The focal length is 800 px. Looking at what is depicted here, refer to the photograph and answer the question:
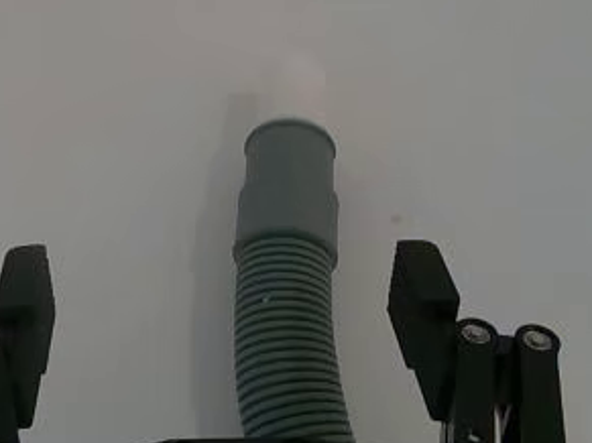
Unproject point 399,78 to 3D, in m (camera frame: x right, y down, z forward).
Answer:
(0.035, -0.049, 0.279)

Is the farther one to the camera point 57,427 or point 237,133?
point 237,133

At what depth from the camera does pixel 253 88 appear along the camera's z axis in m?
0.28

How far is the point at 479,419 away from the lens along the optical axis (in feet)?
0.44

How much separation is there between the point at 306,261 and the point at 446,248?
60mm

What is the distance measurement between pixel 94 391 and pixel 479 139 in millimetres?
141

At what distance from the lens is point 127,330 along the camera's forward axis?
0.23 m

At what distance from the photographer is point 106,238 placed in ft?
0.81

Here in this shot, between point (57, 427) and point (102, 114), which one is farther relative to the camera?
point (102, 114)

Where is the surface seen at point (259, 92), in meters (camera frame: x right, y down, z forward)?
(-0.013, -0.045, 0.278)

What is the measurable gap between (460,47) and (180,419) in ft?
0.53

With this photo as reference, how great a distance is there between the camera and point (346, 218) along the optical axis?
24.4cm

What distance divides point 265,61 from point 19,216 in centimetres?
10.3

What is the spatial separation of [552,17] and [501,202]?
0.09 m

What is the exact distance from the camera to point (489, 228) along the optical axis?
24.1 cm

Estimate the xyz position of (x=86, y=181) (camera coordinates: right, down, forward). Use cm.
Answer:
(-7.0, -1.3, 26.1)

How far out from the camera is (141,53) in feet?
0.97

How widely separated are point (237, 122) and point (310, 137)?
0.175ft

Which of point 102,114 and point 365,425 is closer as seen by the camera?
point 365,425

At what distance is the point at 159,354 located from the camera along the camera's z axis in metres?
0.22

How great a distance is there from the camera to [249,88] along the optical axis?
0.920 ft
